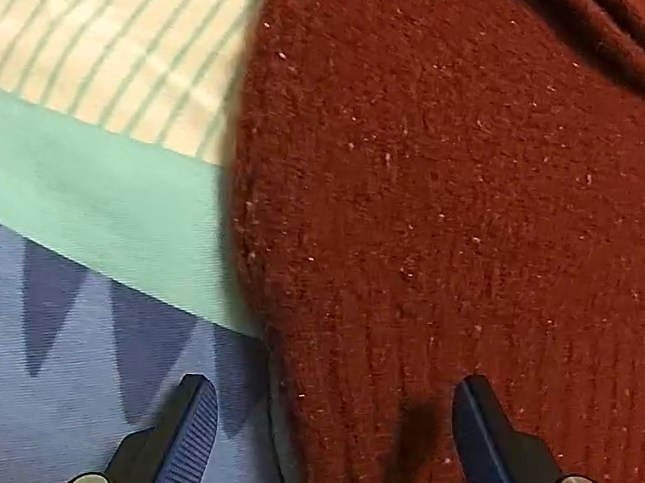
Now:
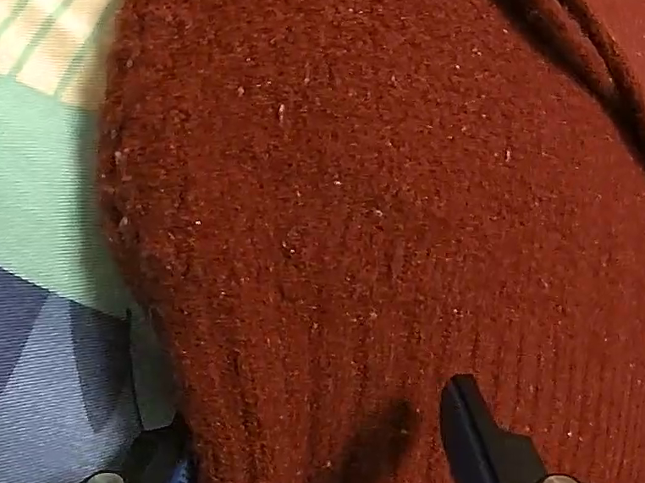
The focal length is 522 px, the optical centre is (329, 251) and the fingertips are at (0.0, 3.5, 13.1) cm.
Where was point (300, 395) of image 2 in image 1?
[419, 398]
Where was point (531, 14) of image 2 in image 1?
[598, 46]
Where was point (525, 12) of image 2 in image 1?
[592, 45]
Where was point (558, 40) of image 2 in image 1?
[626, 66]
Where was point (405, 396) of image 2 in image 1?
[510, 398]
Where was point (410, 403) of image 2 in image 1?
[513, 404]
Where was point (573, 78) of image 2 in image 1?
out of view
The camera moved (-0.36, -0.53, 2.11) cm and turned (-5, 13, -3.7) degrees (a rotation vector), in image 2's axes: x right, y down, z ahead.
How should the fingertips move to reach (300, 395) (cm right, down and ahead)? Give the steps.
In image 1: (419, 398)
Lens distortion: small
Without the rotation = (419, 398) rotated by (5, -13, 3.7) degrees = (291, 350)
Shift in y = 350 - 395 = -45 px
Pixels from centre = 350 - 251 = 99 px
Depth = (focal length * move down - pixels from centre * move ahead) / shift = (522 * (-0.53) - 99 * 2.11) / (-45) = (-276.66 - 208.89) / (-45) = -485.55 / (-45) = 10.8 cm
Right of the camera = (x - centre x) * depth / focal length = (300 - 329) * 10.8 / 522 = -0.6 cm
Down from the camera = (y - centre y) * depth / focal length = (395 - 251) * 10.8 / 522 = 3.0 cm
From the fingertips = (right, down, depth) - fingertips = (-0.6, 3.0, 10.8) - (0.0, 3.5, 13.1) = (-0.6, -0.5, -2.3) cm
Between the fingers? yes
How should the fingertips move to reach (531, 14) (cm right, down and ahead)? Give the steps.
In image 1: (598, 46)
Lens distortion: too large to triangulate
Depth by eye ~ 17.8 cm
Right of the camera ~ 7.9 cm
Down from the camera ~ -9.3 cm
From the fingertips = (right, down, depth) - fingertips = (7.9, -9.3, 17.8) - (0.0, 3.5, 13.1) = (7.9, -12.8, 4.7) cm
Between the fingers? no
